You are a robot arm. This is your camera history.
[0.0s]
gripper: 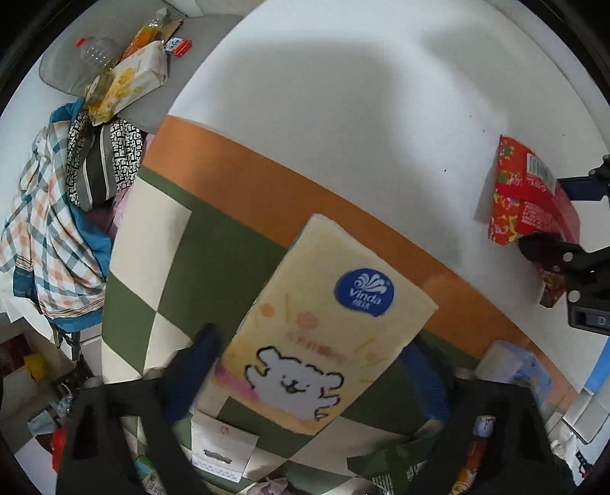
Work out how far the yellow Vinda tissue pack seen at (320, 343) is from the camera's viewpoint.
I'd estimate 0.072 m.
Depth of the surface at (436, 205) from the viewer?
About 0.102 m.
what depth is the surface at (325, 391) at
Looks like 0.076 m.
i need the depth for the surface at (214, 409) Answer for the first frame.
It's about 0.130 m away.
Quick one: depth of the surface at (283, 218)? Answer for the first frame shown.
Its depth is about 0.109 m.
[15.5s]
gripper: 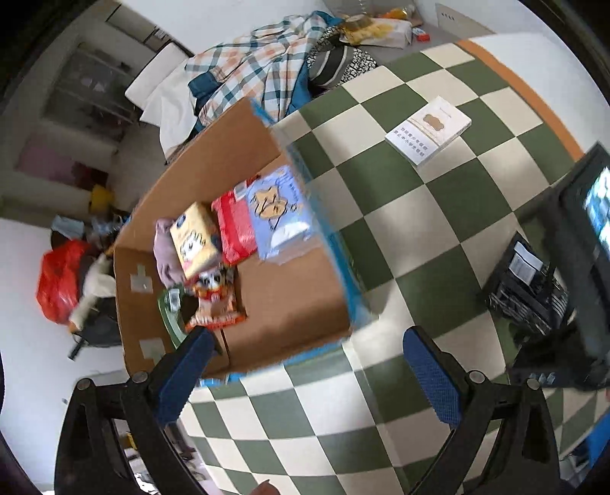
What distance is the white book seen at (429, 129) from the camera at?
Estimated at 0.210 m.
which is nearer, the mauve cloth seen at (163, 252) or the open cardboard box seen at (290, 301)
the open cardboard box
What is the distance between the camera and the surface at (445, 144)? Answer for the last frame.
The surface at (445, 144) sits about 0.209 m away.
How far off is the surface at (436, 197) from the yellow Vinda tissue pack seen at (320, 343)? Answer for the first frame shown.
~0.088 m
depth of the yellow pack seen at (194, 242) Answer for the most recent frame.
I'd say 0.283 m.
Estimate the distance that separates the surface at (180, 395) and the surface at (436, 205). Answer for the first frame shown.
~0.136 m
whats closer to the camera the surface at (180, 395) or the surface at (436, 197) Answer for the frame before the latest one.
Should be the surface at (180, 395).
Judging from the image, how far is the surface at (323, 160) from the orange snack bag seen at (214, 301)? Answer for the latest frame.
That's roughly 0.219 m.
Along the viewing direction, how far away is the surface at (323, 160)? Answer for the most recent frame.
Approximately 0.275 m.
